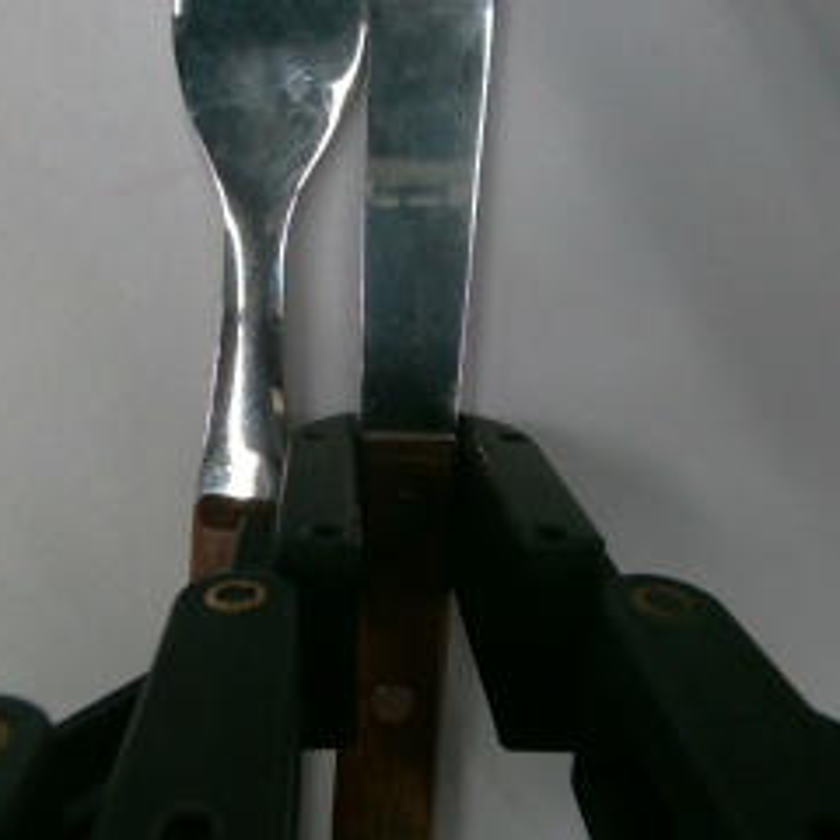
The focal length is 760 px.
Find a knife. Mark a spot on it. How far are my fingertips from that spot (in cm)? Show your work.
Where the fingertips would meet: at (388, 464), depth: about 11.2 cm
Knife: at (414, 176), depth: about 8.0 cm
Forward = object depth - fingertip depth = 8.0 - 11.2 = -3.2 cm
Right of the fingertips: about 0.0 cm
Down from the fingertips: about -3.2 cm
Straight-line distance = sqrt(forward^2 + right^2 + down^2) = sqrt((-3.2)^2 + 0.0^2 + (-3.2)^2) = 4.5 cm
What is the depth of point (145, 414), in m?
0.104
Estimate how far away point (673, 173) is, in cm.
9.4
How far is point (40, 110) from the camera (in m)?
0.095
